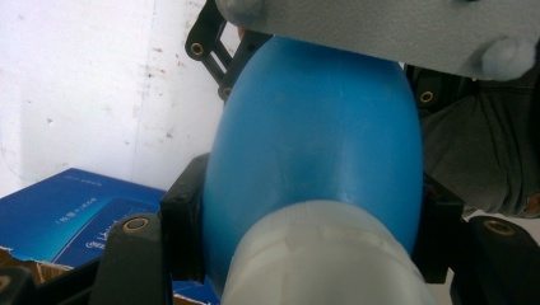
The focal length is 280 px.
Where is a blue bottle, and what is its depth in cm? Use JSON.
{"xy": [317, 137], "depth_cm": 6.8}
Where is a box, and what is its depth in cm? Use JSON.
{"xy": [60, 214], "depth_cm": 27.9}
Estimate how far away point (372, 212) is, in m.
0.066
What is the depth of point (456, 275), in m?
0.073
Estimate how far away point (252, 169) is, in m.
0.071
